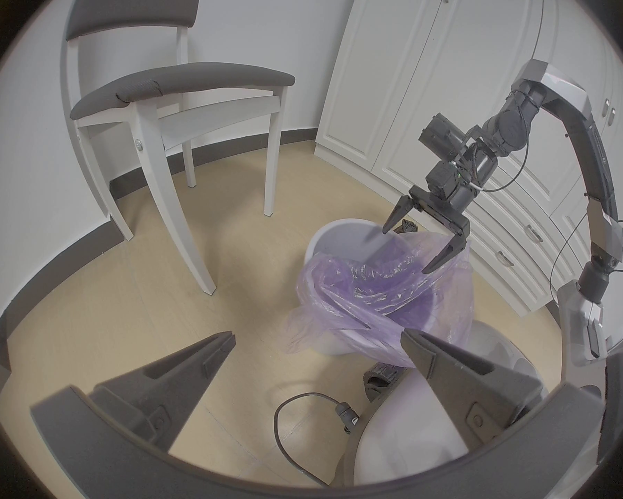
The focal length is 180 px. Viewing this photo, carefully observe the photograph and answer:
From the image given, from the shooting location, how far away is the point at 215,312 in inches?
15.15

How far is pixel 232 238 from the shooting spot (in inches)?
20.88

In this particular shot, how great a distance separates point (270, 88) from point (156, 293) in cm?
57.5

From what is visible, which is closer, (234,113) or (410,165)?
(234,113)

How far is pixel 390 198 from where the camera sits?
0.876 m

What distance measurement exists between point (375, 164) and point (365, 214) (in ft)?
0.977

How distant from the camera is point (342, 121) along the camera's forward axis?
80.6 centimetres

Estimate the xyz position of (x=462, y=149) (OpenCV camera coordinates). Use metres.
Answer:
(0.213, -0.141, 0.183)

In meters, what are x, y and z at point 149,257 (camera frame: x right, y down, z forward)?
(-0.478, 0.026, 0.416)

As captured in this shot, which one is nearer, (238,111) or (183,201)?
(238,111)

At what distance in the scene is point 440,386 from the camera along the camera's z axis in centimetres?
5.4

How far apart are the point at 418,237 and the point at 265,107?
401 millimetres

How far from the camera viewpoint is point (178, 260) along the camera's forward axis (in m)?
0.439

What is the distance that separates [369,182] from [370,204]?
17.2 centimetres

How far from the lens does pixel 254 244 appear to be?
1.760 ft

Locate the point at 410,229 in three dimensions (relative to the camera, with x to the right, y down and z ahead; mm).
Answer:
(308, -61, 509)

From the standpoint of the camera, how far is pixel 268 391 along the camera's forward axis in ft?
1.011

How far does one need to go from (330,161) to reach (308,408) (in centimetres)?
112.5

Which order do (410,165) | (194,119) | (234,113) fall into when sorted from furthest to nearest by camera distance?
(410,165) → (234,113) → (194,119)

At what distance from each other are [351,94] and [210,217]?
858 mm

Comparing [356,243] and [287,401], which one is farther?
[356,243]

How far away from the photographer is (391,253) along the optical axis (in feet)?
1.099

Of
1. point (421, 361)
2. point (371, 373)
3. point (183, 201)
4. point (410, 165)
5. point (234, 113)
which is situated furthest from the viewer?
point (410, 165)
